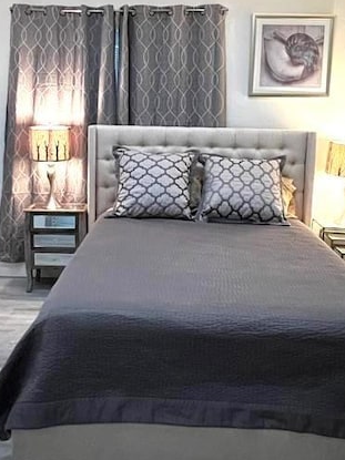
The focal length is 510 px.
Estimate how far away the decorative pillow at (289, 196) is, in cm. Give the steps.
Edges: (288, 176), (289, 217)
True span ≈ 28.6 cm
Apparent span = √((289 - 288)² + (217 - 176)²) = 41 px
Depth = focal length · true span / apparent span = 510 · 28.6 / 41 = 355.8 cm
